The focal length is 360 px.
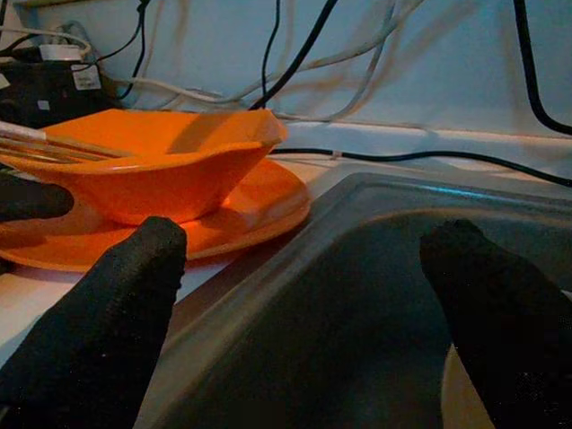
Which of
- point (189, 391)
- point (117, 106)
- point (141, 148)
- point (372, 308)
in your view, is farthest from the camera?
point (117, 106)

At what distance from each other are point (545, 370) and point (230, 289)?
0.141m

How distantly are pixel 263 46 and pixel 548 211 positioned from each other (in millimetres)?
329

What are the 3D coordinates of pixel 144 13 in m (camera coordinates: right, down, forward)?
(-0.193, -0.275, 0.486)

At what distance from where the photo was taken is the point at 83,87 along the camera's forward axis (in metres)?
0.503

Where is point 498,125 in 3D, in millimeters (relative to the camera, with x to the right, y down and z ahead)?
(198, -83, 333)

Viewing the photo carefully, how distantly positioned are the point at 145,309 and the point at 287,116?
15.12 inches

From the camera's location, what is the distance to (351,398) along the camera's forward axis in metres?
0.277

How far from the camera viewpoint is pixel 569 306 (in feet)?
0.214

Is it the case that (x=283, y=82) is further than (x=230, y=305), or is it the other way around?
(x=283, y=82)

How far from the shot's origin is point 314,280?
0.217 meters

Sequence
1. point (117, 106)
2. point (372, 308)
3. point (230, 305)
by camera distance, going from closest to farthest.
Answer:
1. point (230, 305)
2. point (372, 308)
3. point (117, 106)

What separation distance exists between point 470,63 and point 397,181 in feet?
0.424

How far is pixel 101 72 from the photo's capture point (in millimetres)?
570

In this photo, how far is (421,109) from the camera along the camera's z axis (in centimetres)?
36.1

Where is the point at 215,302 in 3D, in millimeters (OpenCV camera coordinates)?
(-33, 42, 172)

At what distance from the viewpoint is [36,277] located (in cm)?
19.3

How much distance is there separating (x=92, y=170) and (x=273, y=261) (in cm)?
10.4

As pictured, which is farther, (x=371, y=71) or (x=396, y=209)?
(x=371, y=71)

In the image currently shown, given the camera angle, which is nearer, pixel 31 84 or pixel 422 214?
pixel 422 214

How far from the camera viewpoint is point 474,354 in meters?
0.081

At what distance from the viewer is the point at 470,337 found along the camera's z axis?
0.082m

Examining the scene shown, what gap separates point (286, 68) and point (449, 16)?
0.576ft
